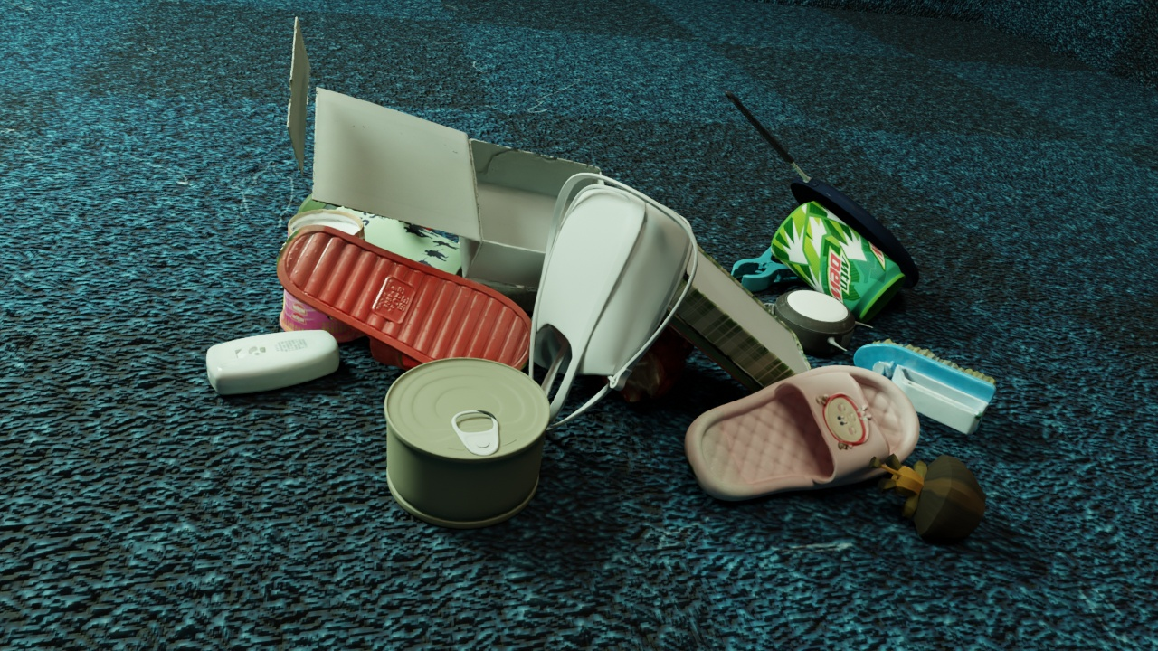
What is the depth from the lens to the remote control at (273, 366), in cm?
75.7
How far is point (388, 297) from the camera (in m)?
0.753
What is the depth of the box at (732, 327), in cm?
78.8
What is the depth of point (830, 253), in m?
0.955
